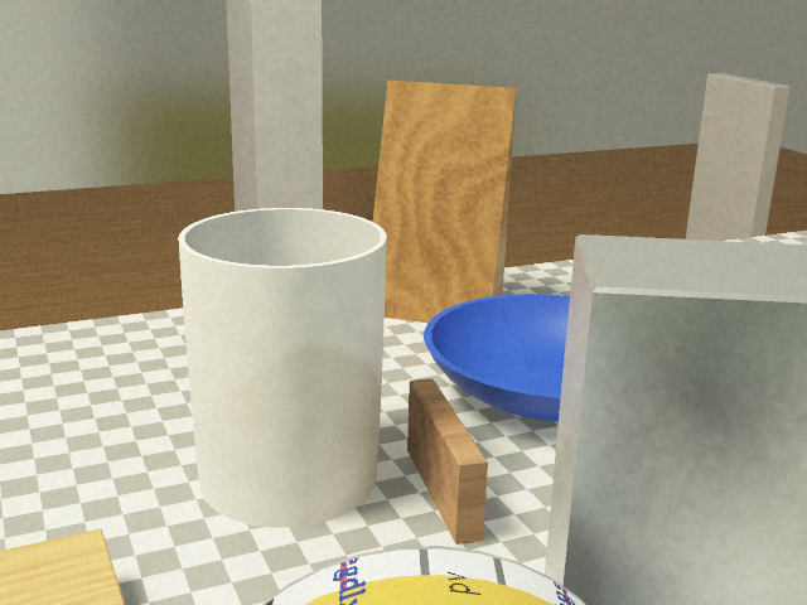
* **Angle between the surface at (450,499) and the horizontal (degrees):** 90°
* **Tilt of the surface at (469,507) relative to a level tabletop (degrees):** 90°
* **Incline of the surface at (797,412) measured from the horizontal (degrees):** 90°
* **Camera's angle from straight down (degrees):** 69°
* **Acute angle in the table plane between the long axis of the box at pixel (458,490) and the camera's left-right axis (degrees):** 76°
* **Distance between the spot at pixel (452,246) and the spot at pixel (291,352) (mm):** 185 mm
